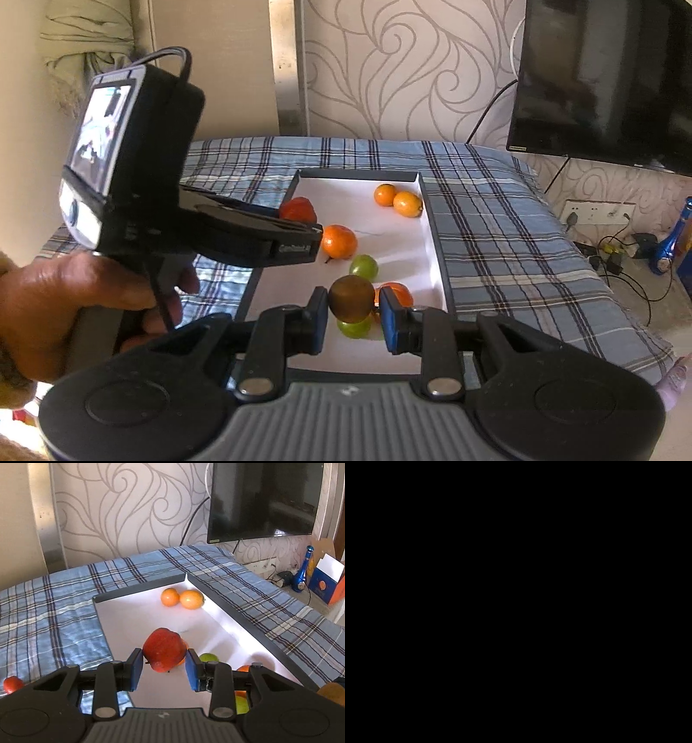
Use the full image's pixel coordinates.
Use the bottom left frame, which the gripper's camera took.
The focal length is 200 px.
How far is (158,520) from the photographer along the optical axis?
60.0 cm

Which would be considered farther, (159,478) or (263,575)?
(263,575)

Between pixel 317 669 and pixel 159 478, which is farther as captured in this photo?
pixel 159 478

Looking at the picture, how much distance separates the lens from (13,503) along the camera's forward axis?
31.1cm

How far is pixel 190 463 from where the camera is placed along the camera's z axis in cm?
52.9

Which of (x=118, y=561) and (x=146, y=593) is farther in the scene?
(x=118, y=561)

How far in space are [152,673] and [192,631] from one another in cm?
9.1

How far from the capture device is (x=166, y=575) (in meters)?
0.43

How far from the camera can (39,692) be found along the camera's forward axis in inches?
2.42

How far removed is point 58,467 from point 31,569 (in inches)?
11.07

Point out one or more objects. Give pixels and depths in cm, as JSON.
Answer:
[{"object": "blue bottle", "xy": [303, 572], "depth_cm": 104.3}, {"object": "red apple-like fruit", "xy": [163, 650], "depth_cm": 13.9}, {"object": "white tray", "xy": [125, 615], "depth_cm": 30.9}, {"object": "blue plaid cloth", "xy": [32, 612], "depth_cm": 30.9}, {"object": "dark TV", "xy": [264, 487], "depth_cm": 61.9}]

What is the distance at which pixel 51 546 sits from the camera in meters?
0.42

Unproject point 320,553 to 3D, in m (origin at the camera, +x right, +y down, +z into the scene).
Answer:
(1.059, -0.360, 1.098)

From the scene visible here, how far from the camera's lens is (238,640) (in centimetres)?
27.3

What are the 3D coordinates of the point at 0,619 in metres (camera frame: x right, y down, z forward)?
(-0.336, 0.031, 0.282)

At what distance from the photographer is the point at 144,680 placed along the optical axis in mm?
220

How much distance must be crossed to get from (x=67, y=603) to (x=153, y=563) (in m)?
0.22

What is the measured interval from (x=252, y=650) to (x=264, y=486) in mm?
684
